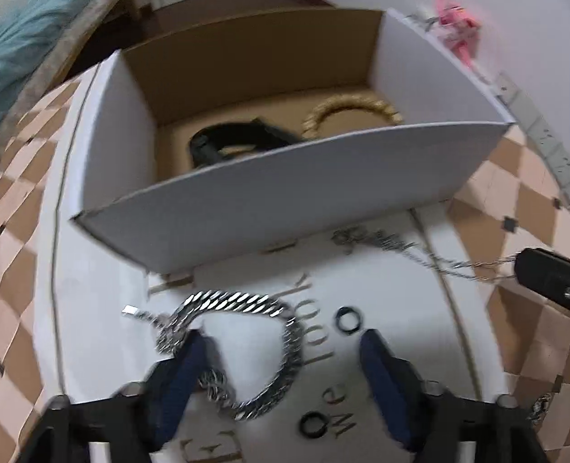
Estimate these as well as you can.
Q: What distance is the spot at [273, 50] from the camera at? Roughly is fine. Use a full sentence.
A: From the look of it, the spot at [273, 50] is 15 cm from the camera.
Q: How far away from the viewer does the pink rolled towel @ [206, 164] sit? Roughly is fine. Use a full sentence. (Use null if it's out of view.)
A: null
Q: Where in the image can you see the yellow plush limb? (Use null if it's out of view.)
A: null
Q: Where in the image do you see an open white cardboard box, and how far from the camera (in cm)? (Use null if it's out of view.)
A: [279, 206], 11 cm
